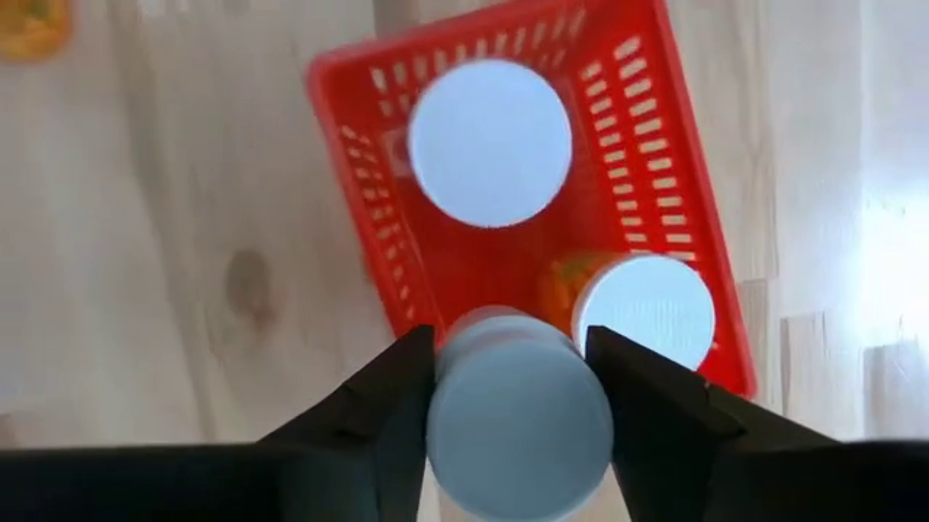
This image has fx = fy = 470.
Straight-line from the fingertips, is the basket at 633,205 further than 4.4 cm away? Yes.
which way to slide the orange bottle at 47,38 so it lines up with the gripper, left or right in the photo? Right.
The white cap at 488,123 is the destination. Which way should the orange bottle be pushed: left or right? Right.
To get the white cap at 488,123 to the orange bottle, which way does it have to go in the frame: down or up? Up.
Looking at the white cap at 488,123, would the basket at 633,205 have to come closer to the camera or go farther from it to end up there? Closer.
